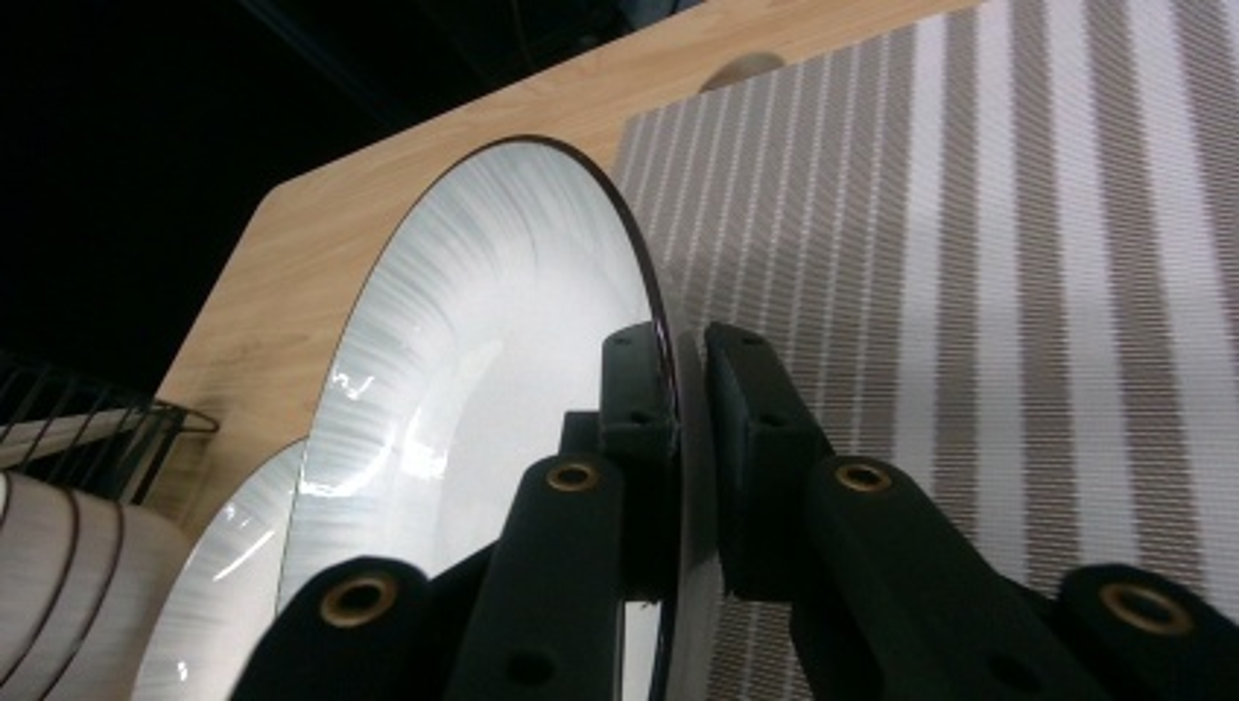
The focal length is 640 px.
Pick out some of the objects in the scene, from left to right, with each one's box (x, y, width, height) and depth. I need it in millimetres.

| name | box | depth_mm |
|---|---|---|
| black wire dish rack | [0, 350, 219, 155] | 425 |
| white bowl | [0, 494, 120, 207] | 292 |
| white bowl | [47, 505, 143, 196] | 332 |
| white bowl | [134, 441, 170, 260] | 316 |
| striped placemat | [614, 0, 625, 698] | 205 |

